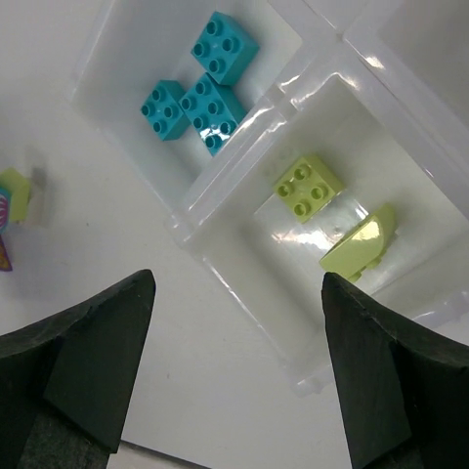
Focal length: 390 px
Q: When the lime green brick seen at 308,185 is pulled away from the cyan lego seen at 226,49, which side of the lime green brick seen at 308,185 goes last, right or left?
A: Left.
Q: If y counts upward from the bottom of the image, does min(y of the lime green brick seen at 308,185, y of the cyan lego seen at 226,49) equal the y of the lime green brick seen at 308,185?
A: Yes.
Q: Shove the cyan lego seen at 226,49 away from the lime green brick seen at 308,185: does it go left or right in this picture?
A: Left.
